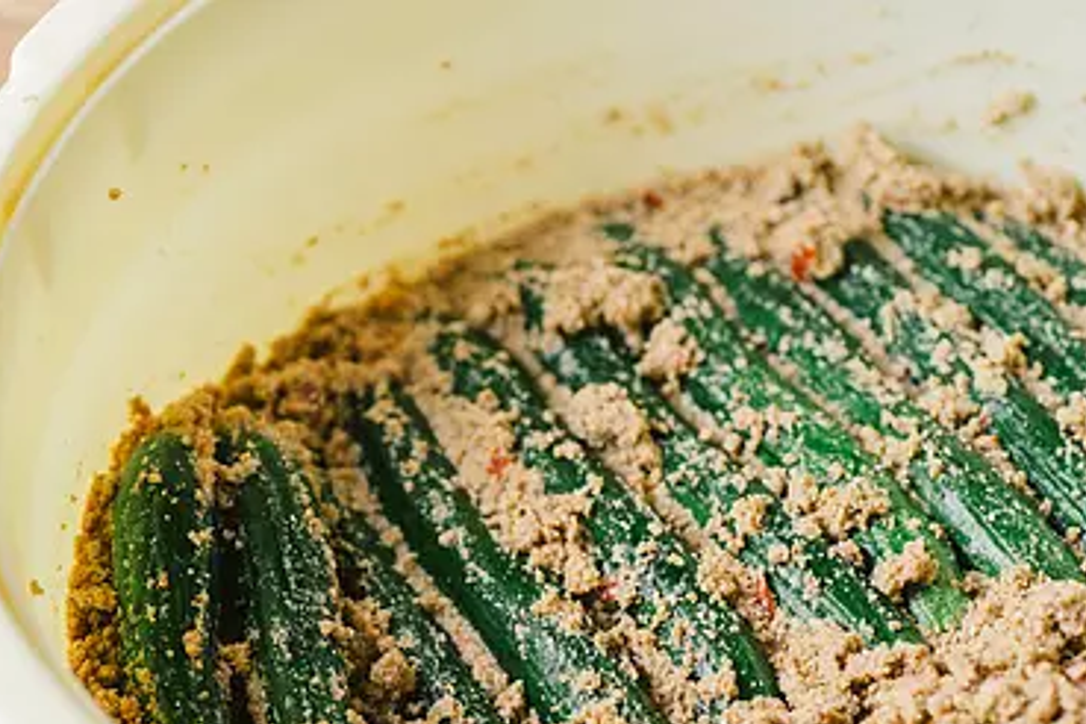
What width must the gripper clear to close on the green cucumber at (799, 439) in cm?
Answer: 2.3
